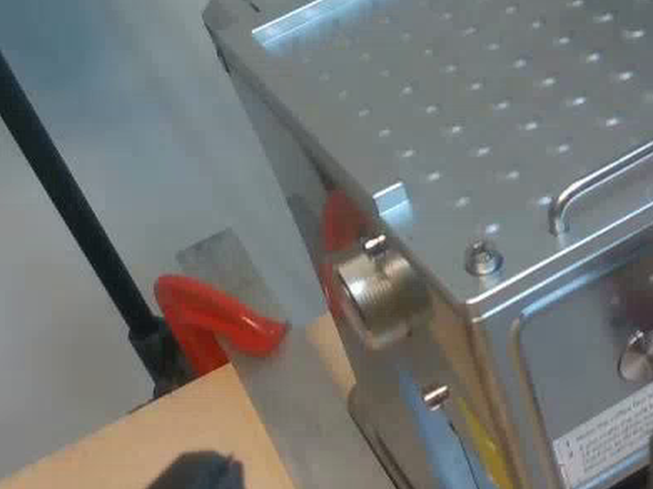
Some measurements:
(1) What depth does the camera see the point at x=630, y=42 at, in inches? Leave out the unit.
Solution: 12.9
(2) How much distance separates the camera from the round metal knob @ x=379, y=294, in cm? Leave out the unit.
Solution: 33.5
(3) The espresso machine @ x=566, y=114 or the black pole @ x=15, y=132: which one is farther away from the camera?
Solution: black pole
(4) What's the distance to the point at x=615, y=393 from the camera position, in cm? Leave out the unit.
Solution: 29.0
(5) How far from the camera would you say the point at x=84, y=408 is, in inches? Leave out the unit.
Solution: 48.3
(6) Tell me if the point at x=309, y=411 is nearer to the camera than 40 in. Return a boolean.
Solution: True
